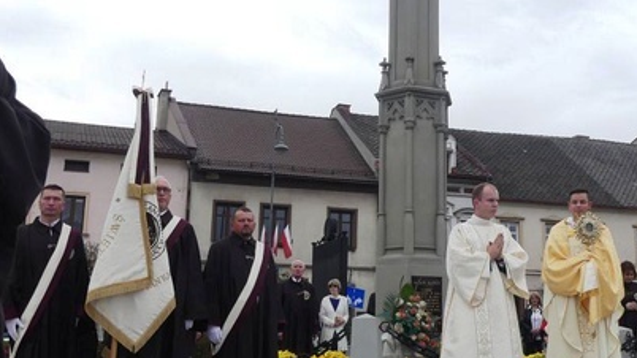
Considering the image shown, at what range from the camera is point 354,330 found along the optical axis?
8730 mm

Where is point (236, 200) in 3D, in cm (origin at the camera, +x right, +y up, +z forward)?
(-324, -84, 3854)

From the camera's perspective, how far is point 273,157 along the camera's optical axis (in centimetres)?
3919

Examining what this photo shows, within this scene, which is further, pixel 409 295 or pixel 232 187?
pixel 232 187

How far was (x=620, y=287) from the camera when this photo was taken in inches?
377

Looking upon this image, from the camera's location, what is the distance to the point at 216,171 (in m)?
38.0

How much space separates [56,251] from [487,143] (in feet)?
131

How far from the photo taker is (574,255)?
972 cm

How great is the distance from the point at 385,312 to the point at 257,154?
2851 centimetres

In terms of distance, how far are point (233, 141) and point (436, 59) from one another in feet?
93.0

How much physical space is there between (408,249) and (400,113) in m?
1.86

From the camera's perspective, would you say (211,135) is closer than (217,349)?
No

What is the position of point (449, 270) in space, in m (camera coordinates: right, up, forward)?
(1.30, -0.90, 9.36)

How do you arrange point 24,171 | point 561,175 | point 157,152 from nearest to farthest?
point 24,171 → point 157,152 → point 561,175

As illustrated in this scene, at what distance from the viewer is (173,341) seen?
29.5 ft

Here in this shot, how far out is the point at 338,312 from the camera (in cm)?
1774

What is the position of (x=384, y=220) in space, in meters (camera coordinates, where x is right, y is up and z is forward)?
(0.89, -0.56, 12.68)

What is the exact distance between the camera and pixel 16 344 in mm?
8415

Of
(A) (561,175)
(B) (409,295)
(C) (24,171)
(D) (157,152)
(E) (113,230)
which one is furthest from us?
(A) (561,175)

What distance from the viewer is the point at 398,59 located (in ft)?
43.0

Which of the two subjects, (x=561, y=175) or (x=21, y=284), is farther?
(x=561, y=175)

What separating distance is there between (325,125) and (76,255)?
35580mm

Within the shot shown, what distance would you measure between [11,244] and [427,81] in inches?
402
